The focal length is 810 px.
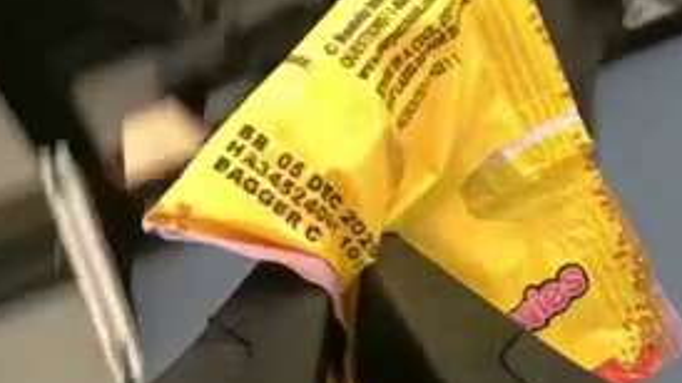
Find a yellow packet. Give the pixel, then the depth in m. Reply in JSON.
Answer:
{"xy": [426, 147], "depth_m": 0.109}

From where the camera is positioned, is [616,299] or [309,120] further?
[616,299]

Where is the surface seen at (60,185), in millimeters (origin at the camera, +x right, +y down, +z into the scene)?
(-180, -4, 505)

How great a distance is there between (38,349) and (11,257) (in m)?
0.09

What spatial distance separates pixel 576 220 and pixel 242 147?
55 millimetres

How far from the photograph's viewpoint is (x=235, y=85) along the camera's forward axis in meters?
0.27

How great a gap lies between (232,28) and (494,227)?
161 mm

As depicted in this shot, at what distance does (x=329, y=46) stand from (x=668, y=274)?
15.21 inches

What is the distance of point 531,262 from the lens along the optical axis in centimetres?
12.0

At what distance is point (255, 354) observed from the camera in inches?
2.74

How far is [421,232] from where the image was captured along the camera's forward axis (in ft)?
0.37

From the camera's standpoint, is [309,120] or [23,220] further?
[23,220]

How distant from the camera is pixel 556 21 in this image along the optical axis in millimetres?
220

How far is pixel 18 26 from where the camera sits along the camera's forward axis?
1.489 feet

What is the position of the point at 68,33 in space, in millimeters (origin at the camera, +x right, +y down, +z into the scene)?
(-164, -95, 467)

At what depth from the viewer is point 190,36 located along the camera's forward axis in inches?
10.28

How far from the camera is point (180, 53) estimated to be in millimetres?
261

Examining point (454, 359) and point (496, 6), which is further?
point (496, 6)
